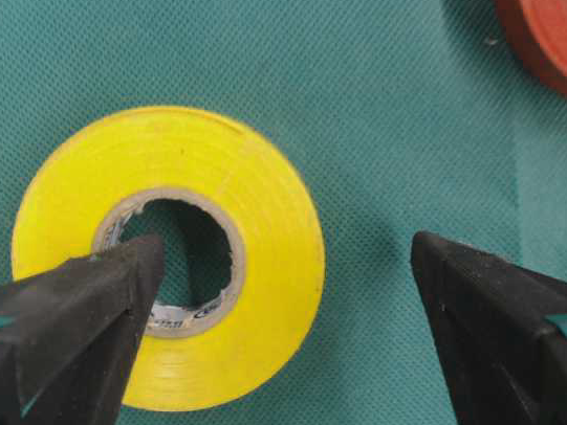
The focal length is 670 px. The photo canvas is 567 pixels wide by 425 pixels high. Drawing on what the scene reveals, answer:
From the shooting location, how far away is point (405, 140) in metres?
0.174

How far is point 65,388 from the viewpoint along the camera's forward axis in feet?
0.424

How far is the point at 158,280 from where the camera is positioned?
0.161 m

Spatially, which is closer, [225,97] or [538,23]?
[538,23]

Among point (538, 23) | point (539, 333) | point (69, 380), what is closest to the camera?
point (539, 333)

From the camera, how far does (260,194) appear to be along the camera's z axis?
15.7cm

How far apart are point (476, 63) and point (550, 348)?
0.097 m

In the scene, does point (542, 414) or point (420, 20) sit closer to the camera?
point (542, 414)

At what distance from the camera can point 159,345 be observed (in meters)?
0.162

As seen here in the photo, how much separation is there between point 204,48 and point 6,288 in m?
0.083

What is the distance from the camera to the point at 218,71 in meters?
0.173

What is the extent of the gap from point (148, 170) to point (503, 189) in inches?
3.60

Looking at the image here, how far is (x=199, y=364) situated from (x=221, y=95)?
0.225 feet

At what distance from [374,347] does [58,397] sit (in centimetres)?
8.7

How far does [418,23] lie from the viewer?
171 millimetres

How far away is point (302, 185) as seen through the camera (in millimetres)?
159

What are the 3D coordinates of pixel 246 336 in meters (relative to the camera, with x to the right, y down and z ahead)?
(-0.009, 0.030, 0.161)

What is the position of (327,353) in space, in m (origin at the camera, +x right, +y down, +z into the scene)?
(0.012, 0.038, 0.181)

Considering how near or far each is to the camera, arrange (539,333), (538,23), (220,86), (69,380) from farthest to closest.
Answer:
(220,86)
(538,23)
(69,380)
(539,333)

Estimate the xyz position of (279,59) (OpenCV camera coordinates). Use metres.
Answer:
(-0.001, -0.040, 0.172)

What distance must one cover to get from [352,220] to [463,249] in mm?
38

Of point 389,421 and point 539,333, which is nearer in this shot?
point 539,333

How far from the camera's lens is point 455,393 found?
0.446 ft
